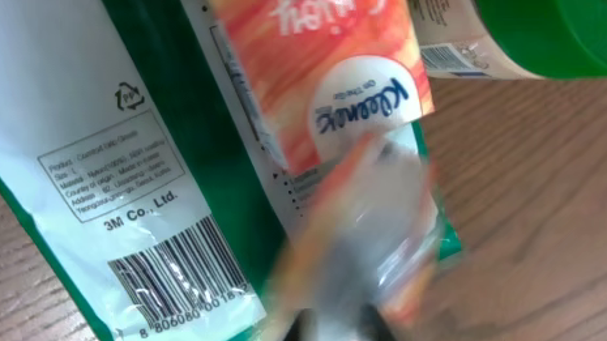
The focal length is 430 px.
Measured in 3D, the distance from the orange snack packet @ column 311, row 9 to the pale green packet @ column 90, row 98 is 6.9 centimetres.
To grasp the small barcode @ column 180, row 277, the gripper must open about 3.5 centimetres.
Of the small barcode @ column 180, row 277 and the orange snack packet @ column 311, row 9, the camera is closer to the orange snack packet.
